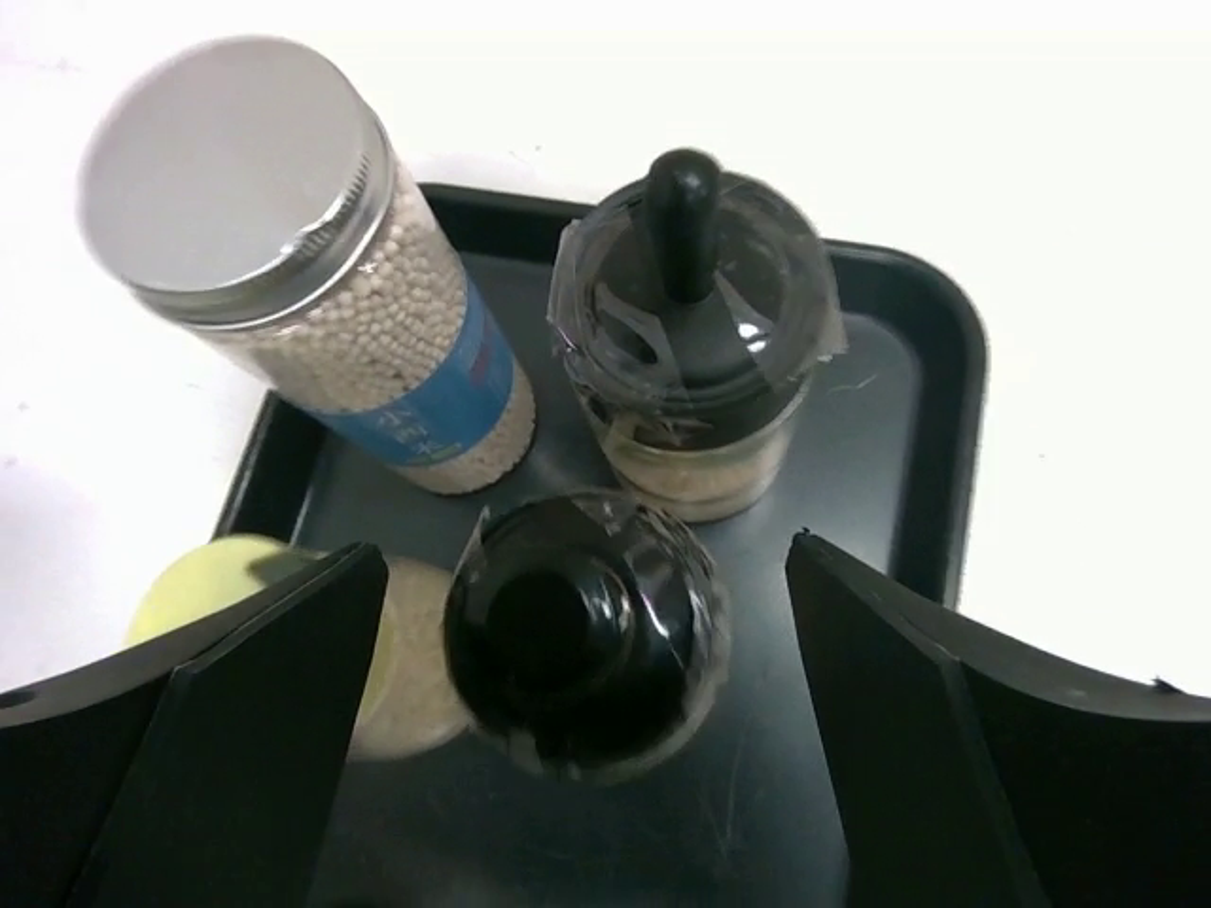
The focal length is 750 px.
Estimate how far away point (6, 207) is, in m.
0.335
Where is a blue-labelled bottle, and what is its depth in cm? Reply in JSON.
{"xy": [239, 171], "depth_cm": 13.4}
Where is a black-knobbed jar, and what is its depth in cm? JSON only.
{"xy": [691, 303], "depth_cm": 15.7}
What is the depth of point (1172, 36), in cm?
28.8
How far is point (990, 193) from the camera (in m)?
0.279
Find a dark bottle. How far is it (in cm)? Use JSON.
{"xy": [585, 634], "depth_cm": 13.2}
